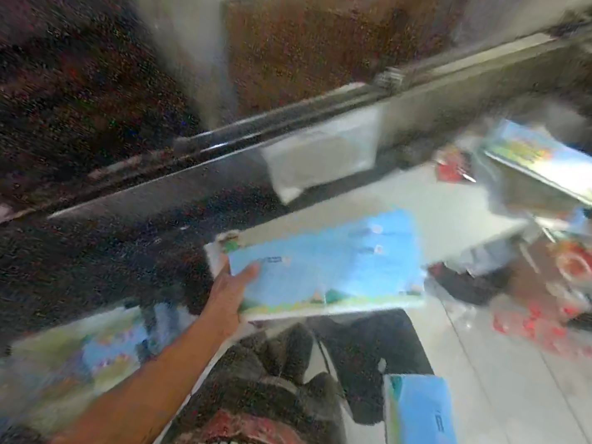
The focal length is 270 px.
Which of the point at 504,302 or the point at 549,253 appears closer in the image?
the point at 549,253

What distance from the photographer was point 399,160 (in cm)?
79.7

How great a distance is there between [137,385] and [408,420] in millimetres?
471

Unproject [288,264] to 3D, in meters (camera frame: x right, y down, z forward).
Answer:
(-0.013, 0.071, 0.447)

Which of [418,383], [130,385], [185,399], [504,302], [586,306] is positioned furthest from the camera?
[504,302]

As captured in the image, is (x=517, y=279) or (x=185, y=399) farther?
(x=517, y=279)

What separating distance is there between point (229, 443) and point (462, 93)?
870 millimetres

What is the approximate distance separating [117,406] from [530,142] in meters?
0.955

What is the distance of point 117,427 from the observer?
326mm

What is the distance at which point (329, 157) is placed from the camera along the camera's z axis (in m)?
0.720

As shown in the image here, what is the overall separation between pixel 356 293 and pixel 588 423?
141.5cm

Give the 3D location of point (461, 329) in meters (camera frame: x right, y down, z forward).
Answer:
(0.739, 0.481, 1.198)

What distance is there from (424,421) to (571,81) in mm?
1505

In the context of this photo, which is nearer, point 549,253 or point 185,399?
point 185,399

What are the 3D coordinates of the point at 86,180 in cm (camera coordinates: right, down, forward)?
(-41.7, -8.3, 53.5)

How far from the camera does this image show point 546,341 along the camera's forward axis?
107.4 cm

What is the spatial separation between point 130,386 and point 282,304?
22.6cm

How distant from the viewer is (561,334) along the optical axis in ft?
3.295

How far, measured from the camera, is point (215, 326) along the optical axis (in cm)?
42.7

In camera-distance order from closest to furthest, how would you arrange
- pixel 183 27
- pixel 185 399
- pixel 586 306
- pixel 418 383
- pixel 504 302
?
pixel 185 399, pixel 418 383, pixel 183 27, pixel 586 306, pixel 504 302

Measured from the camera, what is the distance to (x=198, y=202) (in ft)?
2.031

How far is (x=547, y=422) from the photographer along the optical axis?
1188 mm

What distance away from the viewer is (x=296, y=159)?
0.688 meters
